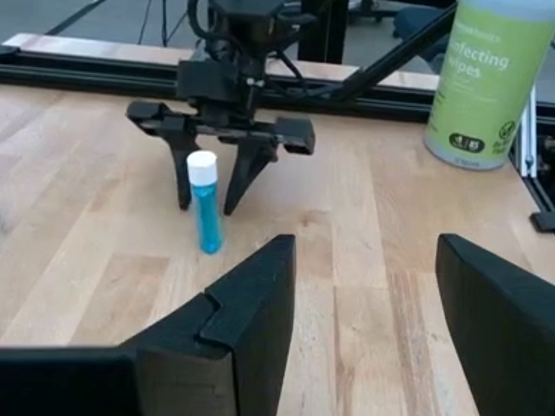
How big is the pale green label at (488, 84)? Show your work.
Actual size ≈ 17.4 cm
Endpoints: (467, 165), (506, 17)
Apparent size = √((506 - 467)² + (165 - 17)²) = 153 px
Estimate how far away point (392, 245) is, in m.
0.444
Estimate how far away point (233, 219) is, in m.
0.449
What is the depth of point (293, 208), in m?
0.473
